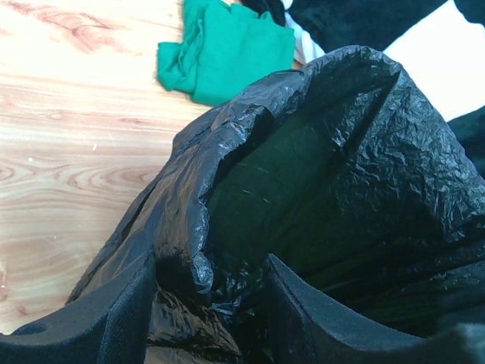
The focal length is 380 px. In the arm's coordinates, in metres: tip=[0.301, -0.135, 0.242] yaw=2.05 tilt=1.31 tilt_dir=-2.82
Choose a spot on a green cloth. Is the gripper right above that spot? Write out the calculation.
Green cloth: at (236, 47)
Spot straight below the gripper: (80, 316)
Error right in the picture ≈ 0.137 m
Error up in the picture ≈ 0.349 m
Picture right, in the arm's axes = (cos(yaw), sin(yaw)) = (cos(2.05), sin(2.05)) = (-0.461, 0.887)
Picture up, in the arm's axes = (-sin(yaw), cos(yaw)) = (-0.887, -0.461)
Move = error right × picture right + error up × picture up = 0.137 × (-0.461, 0.887) + 0.349 × (-0.887, -0.461) = (-0.373, -0.039) m
New position = tip + move = (0.301, -0.135) + (-0.373, -0.039) = (-0.072, -0.174) m
Length of the move = √((-0.373)² + (-0.039)²) = 0.375 m
Lined up (within 0.02 m)? 0.375 ≥ 0.02, so no
